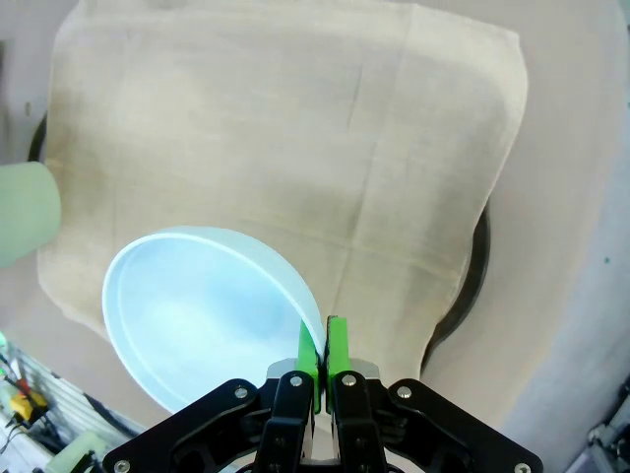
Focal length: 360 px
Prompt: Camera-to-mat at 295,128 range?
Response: 24.8 cm

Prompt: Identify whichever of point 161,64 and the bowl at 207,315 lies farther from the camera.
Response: Point 161,64

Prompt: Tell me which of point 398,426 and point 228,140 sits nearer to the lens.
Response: Point 398,426

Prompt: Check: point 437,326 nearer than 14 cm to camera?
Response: Nope

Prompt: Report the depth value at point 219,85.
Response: 24.6 cm

